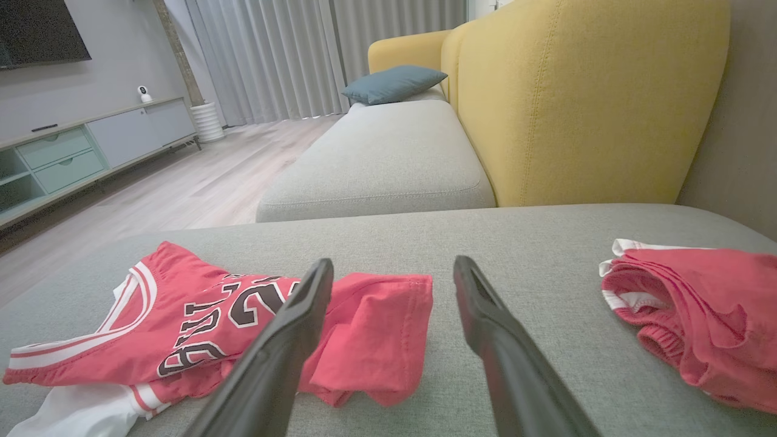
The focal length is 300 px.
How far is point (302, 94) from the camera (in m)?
3.530
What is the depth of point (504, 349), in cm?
7.1
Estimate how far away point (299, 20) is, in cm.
311.6
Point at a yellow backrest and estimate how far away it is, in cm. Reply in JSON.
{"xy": [584, 82], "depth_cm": 43.7}
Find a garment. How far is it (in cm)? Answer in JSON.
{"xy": [692, 293], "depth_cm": 18.4}
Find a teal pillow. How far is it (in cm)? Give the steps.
Location: (384, 87)
Edges: (350, 98), (439, 71)
Span in pixels = √((439 - 350)² + (98 - 71)²) = 93 px
Physical span ≈ 51.6 cm
Depth = focal length × physical span / span in pixels = 300 × 51.6 / 93 = 166.5 cm
